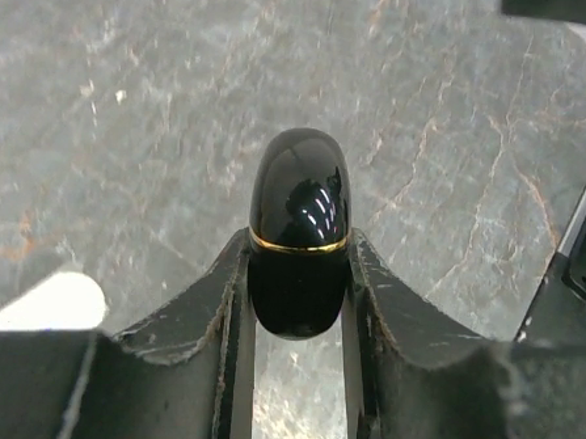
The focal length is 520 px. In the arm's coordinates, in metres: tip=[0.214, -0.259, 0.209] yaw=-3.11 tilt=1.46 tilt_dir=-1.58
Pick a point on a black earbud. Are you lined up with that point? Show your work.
Black earbud: at (299, 214)
Where the gripper would land if lowered vertically: (303, 240)
Error right in the image ≈ -0.010 m
Error up in the image ≈ -0.012 m, ignoring height (the point only appears above the landing spot because of the viewpoint)
Image right, in the arm's axes = (cos(yaw), sin(yaw)) = (cos(-3.11), sin(-3.11)) = (-1.000, -0.032)
Image up, in the arm's axes = (-sin(yaw), cos(yaw)) = (0.032, -1.000)
Move = error right × image right + error up × image up = -0.010 × (-1.000, -0.032) + (-0.012) × (0.032, -1.000) = (0.010, 0.012) m
Target = tip + move = (0.214, -0.259) + (0.010, 0.012) = (0.224, -0.247) m
Length of the move = √(0.010² + 0.012²) = 0.016 m
Lined up (within 0.02 m)? 0.016 < 0.02, so yes
